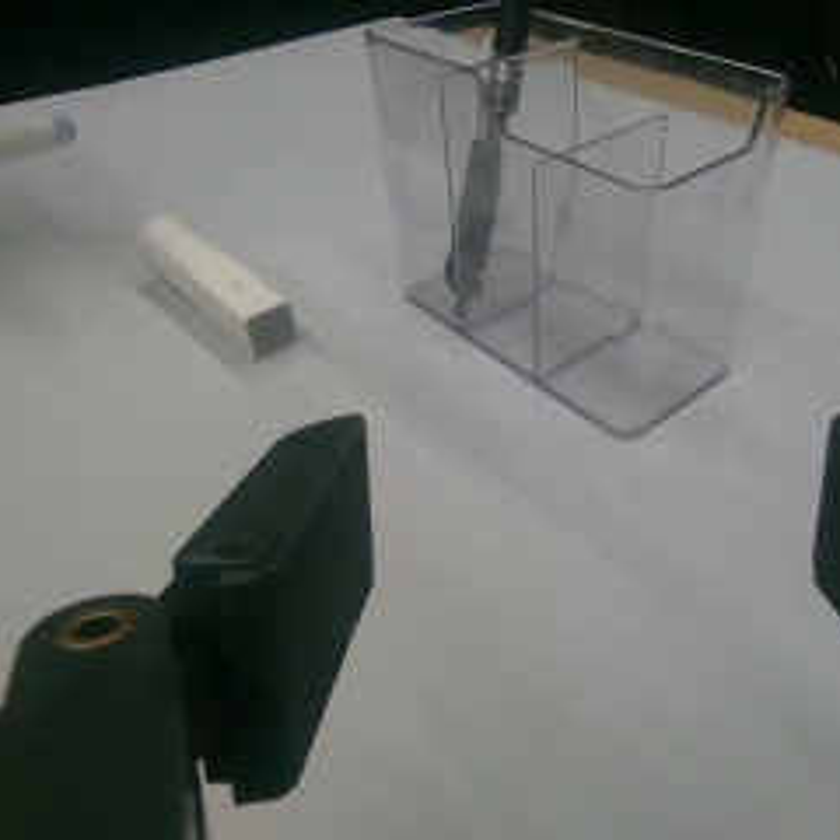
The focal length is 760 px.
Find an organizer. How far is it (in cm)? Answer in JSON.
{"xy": [589, 253], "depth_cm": 21.4}
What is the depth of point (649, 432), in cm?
25.0
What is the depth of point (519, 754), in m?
0.168
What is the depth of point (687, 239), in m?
0.210
